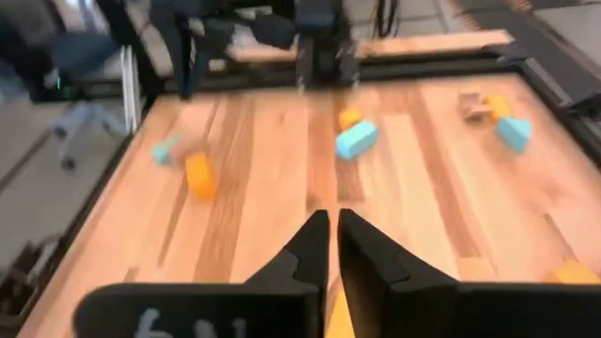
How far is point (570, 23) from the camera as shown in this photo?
7.533 feet

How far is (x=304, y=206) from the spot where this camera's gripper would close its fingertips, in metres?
0.315

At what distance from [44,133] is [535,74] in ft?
8.937

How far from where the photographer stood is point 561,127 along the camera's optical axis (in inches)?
18.87

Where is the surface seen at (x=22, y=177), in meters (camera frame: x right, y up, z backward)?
(-1.699, -0.035, -1.806)

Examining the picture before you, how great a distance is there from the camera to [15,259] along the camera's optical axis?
0.353 metres

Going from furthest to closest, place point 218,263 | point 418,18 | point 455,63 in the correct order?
1. point 418,18
2. point 455,63
3. point 218,263

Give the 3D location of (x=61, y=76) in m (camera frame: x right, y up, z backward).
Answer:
(-0.540, 0.213, -0.667)

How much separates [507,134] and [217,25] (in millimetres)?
440

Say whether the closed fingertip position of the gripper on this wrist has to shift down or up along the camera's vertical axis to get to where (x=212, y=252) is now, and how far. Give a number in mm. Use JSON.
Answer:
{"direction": "down", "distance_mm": 84}

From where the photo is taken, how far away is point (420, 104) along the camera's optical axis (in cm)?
55.0

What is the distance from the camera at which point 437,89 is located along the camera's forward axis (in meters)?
0.576

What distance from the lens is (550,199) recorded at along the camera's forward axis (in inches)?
15.45

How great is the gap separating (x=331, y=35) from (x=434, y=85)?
0.735 ft

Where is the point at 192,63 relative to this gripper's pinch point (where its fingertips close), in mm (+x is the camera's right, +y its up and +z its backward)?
(-123, 129, -197)

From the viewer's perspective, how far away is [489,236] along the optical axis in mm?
367

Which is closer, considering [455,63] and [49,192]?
[455,63]

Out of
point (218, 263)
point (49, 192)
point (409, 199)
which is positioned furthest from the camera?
point (49, 192)

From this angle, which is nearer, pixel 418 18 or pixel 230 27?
pixel 230 27

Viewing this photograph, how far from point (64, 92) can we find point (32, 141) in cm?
191.6

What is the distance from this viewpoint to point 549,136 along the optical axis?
468 mm

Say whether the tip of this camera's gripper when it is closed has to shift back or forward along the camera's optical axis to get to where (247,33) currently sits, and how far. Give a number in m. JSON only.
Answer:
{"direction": "forward", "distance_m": 0.189}

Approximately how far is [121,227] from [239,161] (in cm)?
19.3

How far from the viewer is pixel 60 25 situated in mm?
1777

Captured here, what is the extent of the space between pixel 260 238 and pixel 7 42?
0.645 metres

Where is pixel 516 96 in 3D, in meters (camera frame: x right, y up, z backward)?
(0.381, 0.136, -0.541)
